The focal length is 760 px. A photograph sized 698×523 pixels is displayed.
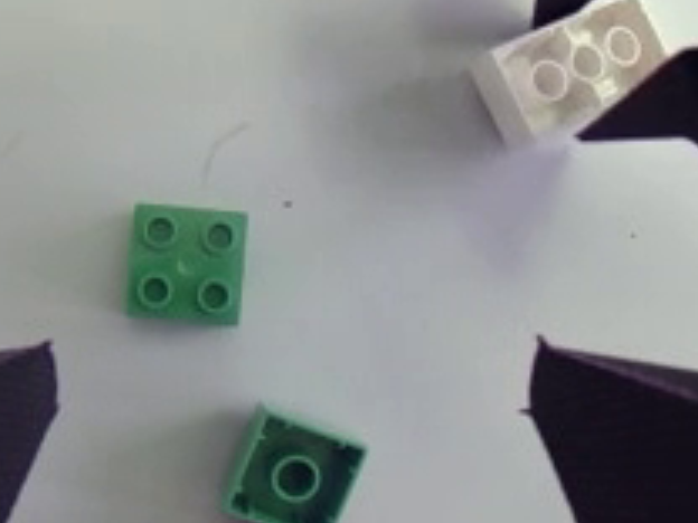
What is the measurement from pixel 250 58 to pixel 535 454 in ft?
0.514

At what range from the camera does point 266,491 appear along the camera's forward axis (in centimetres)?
20.8

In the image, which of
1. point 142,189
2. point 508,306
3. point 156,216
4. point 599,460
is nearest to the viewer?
point 599,460

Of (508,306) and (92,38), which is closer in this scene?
(92,38)

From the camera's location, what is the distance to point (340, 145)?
23.2 centimetres

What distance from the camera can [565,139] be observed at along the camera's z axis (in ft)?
0.813

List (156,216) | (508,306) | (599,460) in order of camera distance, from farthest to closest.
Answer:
(508,306) > (156,216) > (599,460)

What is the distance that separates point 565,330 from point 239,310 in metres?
0.109

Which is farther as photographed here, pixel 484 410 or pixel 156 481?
pixel 484 410

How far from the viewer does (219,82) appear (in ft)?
0.742

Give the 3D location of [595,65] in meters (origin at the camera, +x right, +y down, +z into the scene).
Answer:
(0.080, -0.061, 0.231)

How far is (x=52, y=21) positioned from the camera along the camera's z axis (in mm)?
216

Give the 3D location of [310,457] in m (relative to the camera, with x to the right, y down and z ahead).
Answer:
(-0.010, 0.054, 0.206)

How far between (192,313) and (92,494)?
6.7 centimetres

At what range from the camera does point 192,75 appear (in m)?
0.224

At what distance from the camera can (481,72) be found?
237mm

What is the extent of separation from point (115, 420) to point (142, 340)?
0.084ft

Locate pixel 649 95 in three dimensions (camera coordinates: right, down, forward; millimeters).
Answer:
(79, -41, 185)

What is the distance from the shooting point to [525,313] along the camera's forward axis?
0.242 m

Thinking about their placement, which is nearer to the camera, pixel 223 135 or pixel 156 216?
pixel 156 216

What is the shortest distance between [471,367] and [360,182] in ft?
0.222

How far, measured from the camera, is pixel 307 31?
23.2 cm

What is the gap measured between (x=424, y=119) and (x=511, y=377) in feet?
0.286
